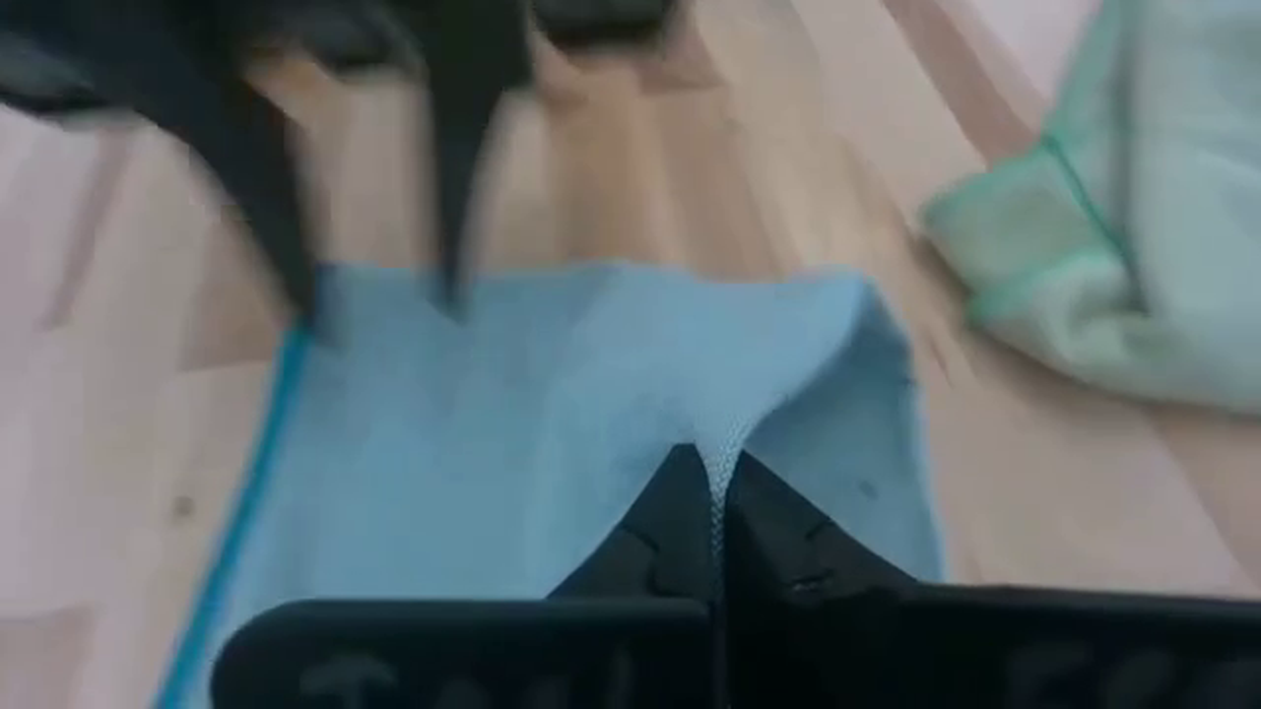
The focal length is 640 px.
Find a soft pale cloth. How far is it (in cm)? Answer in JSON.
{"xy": [1096, 239], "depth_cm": 21.4}
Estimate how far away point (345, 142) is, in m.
0.273
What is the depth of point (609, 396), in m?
0.200
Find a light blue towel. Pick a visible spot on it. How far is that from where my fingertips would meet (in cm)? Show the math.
Where the fingertips would meet: at (695, 467), depth ≈ 10.9 cm
Light blue towel: at (469, 436), depth ≈ 19.8 cm
Ahead = object depth − fingertip depth = 19.8 − 10.9 = 8.9 cm
Right of the fingertips ≈ -6.1 cm
Down from the fingertips ≈ 0.6 cm
Distance = √(ahead² + right² + down²) = √(8.9² + (-6.1)² + 0.6²) = 10.8 cm
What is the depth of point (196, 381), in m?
0.212
